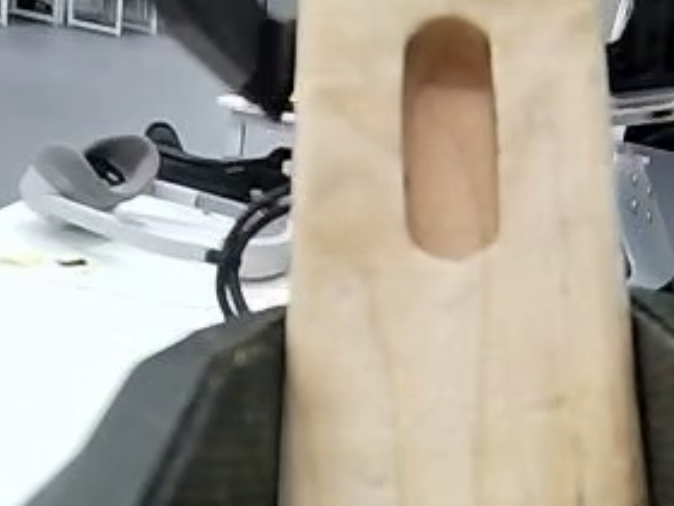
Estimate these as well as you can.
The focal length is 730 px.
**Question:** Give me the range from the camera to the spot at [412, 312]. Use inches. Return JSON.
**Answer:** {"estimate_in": 3.2}

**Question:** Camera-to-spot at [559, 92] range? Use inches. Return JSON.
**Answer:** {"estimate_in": 3.3}

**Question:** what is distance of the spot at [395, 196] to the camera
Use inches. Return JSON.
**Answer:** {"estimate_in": 3.4}

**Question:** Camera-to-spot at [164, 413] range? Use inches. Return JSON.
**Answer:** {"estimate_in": 2.7}

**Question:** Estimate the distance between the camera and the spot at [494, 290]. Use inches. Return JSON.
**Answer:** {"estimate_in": 3.2}

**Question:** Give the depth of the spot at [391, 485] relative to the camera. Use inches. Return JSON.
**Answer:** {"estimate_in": 3.0}

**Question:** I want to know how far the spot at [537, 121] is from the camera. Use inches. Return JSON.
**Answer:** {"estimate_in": 3.3}

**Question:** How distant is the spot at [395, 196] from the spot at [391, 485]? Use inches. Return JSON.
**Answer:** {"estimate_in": 1.3}

